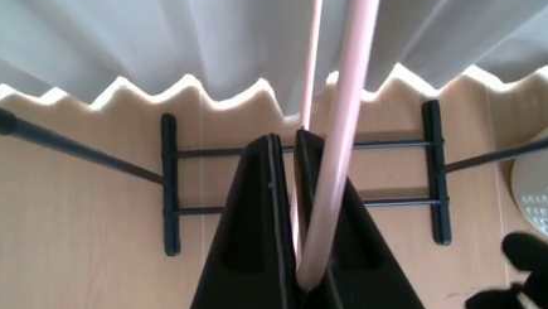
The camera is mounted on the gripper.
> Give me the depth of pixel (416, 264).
Approximately 115.6 cm.
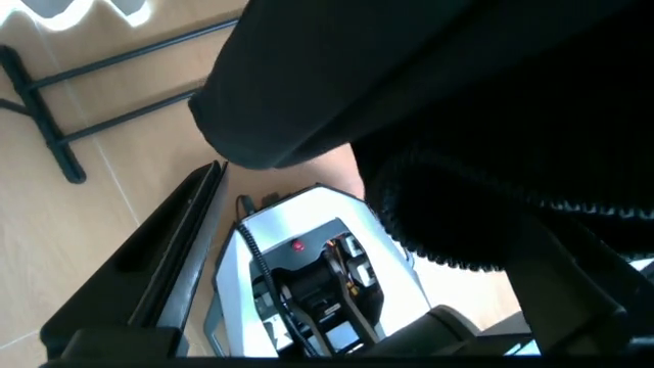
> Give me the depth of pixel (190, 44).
Approximately 105.6 cm.
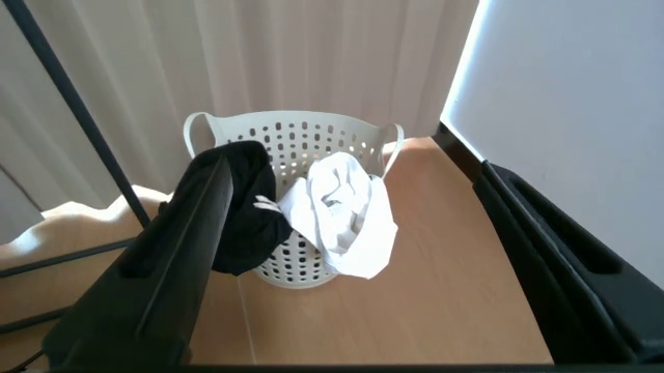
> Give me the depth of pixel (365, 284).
Approximately 88.5 cm.
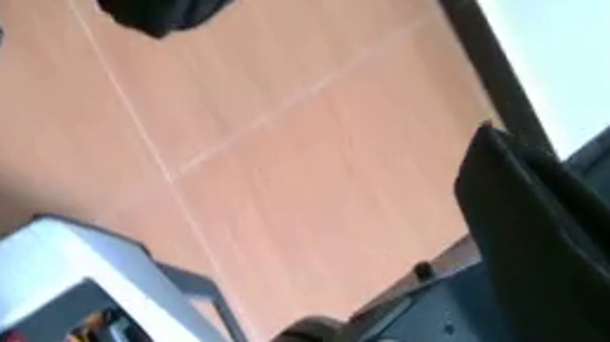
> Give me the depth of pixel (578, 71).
Approximately 186.5 cm.
